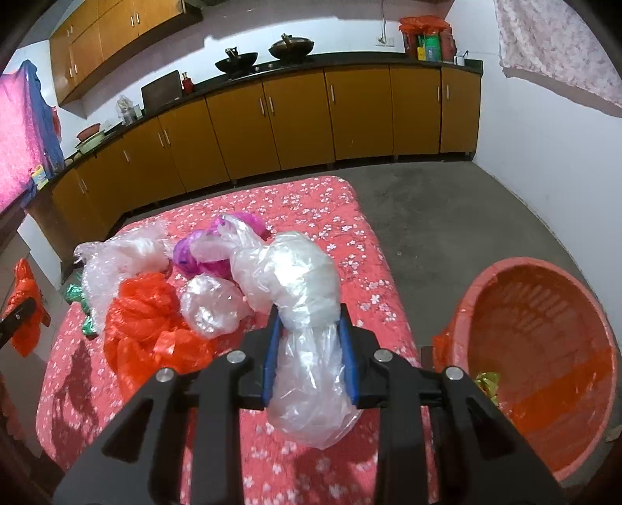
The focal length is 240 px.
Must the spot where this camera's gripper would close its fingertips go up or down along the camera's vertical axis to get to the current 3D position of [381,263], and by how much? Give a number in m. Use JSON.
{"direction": "up", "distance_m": 0.025}

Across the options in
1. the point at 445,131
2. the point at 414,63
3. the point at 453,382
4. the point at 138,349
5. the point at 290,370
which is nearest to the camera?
the point at 453,382

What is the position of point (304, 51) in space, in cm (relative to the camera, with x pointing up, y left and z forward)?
(135.9, 3.1, 117.8)

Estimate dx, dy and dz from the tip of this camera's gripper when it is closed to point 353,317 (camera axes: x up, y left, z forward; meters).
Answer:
(-0.021, -0.038, 0.079)

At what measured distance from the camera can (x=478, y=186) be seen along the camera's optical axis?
1.22m

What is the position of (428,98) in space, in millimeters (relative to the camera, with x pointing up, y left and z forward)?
(1029, -790, 1187)

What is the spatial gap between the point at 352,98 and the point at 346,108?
0.08 metres

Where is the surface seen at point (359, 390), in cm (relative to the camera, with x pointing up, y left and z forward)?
(-4.3, -1.6, 6.5)

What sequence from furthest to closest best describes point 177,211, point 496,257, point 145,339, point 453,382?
point 496,257, point 177,211, point 145,339, point 453,382

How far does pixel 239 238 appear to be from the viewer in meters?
0.14

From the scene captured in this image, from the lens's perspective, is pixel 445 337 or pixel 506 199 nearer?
pixel 445 337

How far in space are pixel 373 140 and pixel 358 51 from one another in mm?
864

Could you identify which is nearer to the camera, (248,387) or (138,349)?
(248,387)

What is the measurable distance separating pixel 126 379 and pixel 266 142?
5.054ft

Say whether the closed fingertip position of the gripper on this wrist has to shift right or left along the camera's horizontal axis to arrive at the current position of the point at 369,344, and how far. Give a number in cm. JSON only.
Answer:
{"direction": "right", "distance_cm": 2.2}

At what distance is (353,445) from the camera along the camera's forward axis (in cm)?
12.5

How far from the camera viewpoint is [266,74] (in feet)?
3.61

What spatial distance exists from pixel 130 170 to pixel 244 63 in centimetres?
116.9

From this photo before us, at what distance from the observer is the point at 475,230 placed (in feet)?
3.13

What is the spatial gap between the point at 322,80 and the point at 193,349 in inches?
58.81

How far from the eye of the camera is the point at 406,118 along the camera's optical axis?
4.283ft

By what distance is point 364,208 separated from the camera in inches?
47.23

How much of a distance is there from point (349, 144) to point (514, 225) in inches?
44.94

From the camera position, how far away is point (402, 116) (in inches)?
51.11

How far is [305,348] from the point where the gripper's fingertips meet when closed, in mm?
37

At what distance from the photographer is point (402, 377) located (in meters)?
0.07

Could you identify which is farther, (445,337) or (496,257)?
(496,257)
